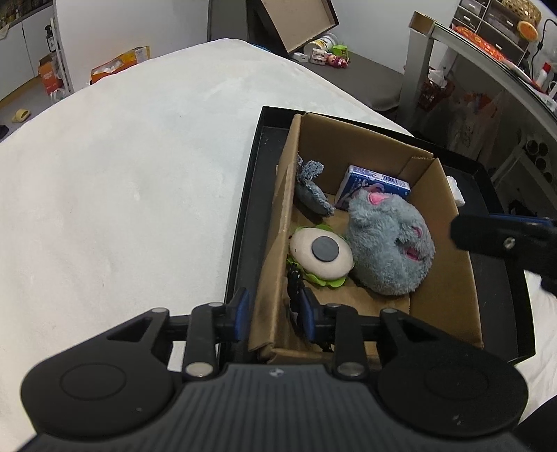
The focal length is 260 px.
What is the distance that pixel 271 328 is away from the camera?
0.375ft

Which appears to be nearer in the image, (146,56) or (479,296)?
(479,296)

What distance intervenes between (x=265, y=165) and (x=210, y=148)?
0.078 meters

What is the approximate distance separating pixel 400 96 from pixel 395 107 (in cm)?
4.2

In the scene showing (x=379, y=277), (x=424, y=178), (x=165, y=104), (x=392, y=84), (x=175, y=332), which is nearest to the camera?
(x=175, y=332)

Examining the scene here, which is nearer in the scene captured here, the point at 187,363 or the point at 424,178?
the point at 187,363

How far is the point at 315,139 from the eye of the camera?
9.26 inches

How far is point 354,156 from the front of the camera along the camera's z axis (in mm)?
244

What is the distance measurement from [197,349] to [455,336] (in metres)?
0.188

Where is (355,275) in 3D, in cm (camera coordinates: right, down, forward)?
(7.4, 4.0, 22.7)

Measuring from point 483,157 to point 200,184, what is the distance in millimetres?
752

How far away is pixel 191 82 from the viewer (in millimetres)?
421

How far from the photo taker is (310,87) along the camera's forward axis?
1.465 feet

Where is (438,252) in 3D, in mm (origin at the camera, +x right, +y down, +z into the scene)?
(149, 19, 202)

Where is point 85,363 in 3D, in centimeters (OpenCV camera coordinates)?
(-5.2, 3.6, 5.0)

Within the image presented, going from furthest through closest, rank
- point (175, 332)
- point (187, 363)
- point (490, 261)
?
point (490, 261) → point (175, 332) → point (187, 363)

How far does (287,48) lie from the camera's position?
0.585 metres

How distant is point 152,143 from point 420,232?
0.341m

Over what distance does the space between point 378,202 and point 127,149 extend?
32.4 cm

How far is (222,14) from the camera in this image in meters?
1.106

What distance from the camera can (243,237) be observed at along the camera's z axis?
0.827 feet

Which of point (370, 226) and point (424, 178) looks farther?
point (424, 178)

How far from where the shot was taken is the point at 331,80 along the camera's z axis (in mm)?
558
